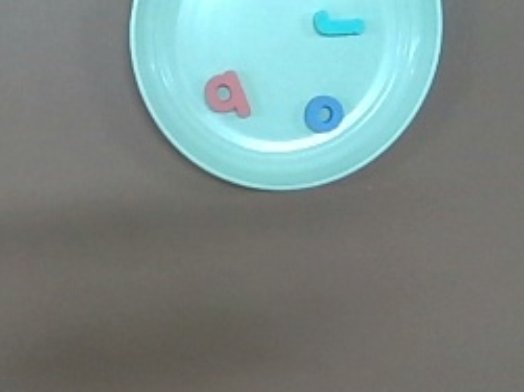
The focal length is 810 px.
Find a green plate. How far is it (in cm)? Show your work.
Pixel: (287, 7)
Endpoints: (130, 29), (441, 29)
Apparent size = 441 - 130 = 311 px
Physical size ≈ 19.7 cm
Depth = focal length · physical size / apparent size = 810 · 19.7 / 311 = 51.3 cm
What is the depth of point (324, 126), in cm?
54.4
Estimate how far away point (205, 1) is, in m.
0.524
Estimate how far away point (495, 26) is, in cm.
53.6
